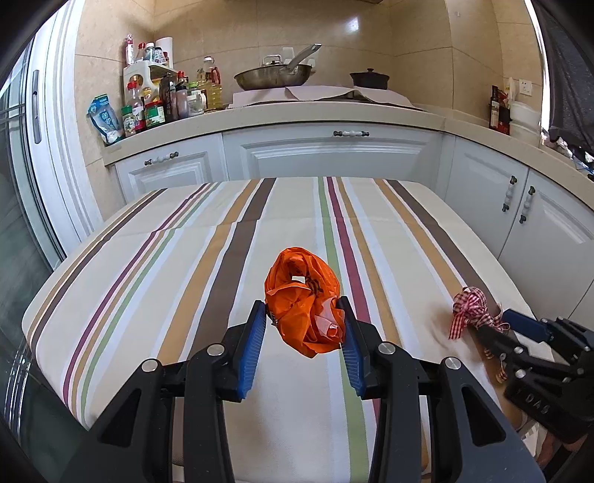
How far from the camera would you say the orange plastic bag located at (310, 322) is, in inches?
4.0 in
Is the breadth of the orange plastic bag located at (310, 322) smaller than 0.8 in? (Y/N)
N
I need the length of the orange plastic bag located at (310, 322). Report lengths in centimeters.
5.6 cm
